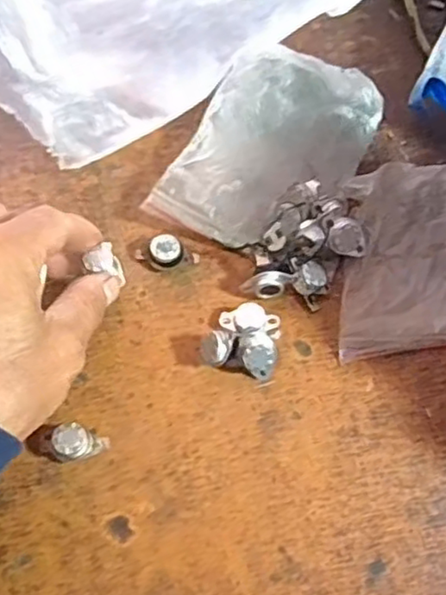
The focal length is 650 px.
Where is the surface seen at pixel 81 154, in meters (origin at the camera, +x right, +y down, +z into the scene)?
(-0.078, -0.078, 0.393)

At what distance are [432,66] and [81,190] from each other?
0.706 ft

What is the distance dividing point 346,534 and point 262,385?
0.284 feet

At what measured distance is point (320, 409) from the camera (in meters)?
0.327

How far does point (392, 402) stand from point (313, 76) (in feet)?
0.633

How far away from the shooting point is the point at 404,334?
1.108 ft

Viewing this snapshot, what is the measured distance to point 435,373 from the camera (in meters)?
0.332

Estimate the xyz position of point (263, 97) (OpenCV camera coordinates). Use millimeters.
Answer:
(25, -113, 389)

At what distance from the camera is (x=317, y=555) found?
292 millimetres

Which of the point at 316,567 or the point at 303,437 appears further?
the point at 303,437

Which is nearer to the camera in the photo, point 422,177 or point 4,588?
point 4,588

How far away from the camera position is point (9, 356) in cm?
27.9

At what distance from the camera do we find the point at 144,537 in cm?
30.4

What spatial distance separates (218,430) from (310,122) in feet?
0.597

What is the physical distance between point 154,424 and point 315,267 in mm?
120

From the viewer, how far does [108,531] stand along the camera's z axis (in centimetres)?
30.6

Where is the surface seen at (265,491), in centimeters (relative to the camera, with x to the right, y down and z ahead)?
(2.1, 9.5, 31.0)

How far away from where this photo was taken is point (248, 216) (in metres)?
0.375

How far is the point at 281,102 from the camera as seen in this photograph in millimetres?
388

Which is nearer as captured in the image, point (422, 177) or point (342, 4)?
point (422, 177)

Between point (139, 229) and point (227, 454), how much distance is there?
14.3 centimetres

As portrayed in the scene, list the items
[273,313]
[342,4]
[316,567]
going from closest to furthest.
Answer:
[316,567] < [273,313] < [342,4]

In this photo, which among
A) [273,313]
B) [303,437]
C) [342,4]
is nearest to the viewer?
[303,437]
